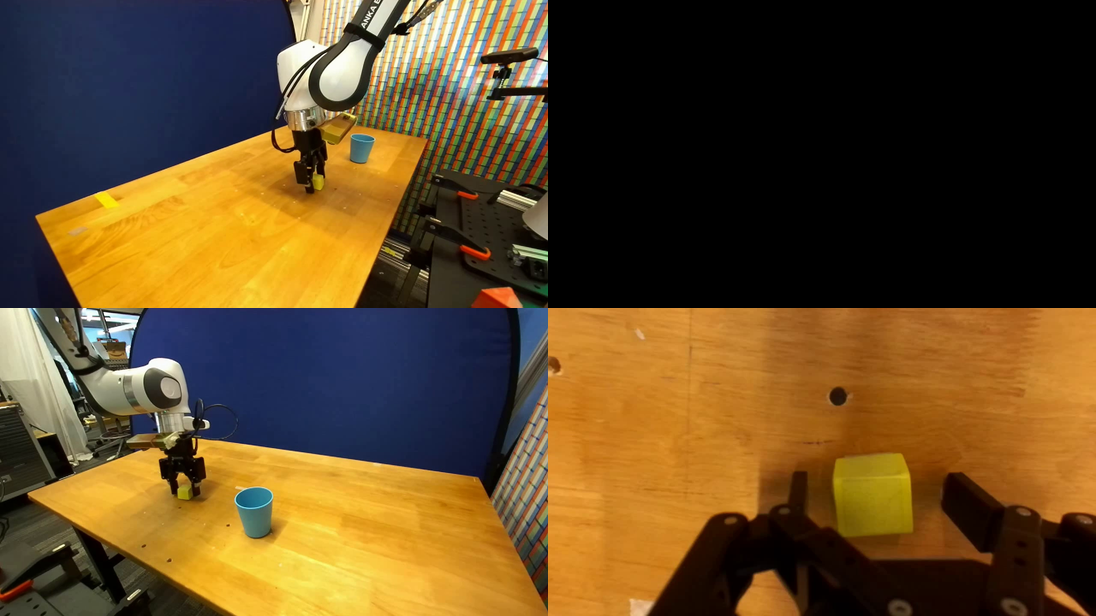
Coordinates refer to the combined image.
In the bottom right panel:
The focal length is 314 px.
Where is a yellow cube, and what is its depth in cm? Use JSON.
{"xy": [874, 501], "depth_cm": 14.9}
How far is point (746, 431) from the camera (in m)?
0.175
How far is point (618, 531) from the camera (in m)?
0.190
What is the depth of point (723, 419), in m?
0.175
